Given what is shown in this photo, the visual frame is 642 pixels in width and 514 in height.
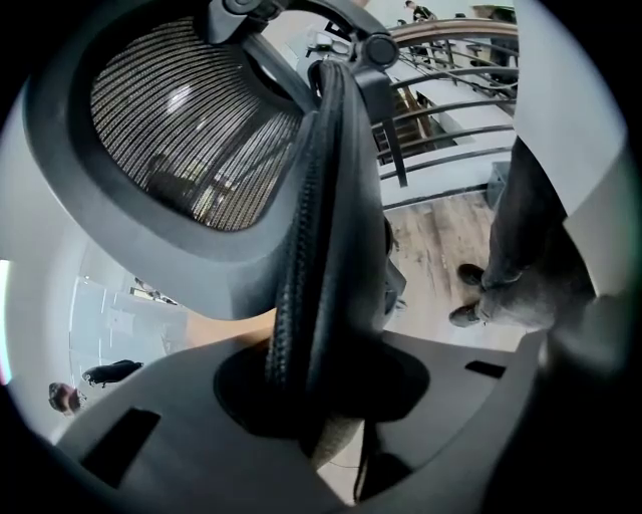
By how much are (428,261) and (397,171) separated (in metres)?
0.639

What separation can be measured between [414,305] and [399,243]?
0.431 m

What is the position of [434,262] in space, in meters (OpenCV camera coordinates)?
(0.727, 0.056, 0.819)

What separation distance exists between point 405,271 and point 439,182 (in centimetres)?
70.4

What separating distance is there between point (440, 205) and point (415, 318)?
800 mm

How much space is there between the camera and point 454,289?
0.703m

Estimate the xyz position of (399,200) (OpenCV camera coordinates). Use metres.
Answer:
(0.615, -0.410, 1.045)

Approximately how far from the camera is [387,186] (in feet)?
3.600

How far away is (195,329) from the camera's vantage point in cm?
66.7

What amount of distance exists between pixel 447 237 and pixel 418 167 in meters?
0.526

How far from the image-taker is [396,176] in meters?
1.055

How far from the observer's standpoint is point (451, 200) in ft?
2.768

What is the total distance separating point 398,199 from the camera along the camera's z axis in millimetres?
1050

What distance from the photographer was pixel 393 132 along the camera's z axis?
25.33 inches

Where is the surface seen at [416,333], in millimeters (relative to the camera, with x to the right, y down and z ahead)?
(578, 478, 747)

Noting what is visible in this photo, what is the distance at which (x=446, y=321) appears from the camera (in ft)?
2.211

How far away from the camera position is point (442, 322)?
2.249 feet
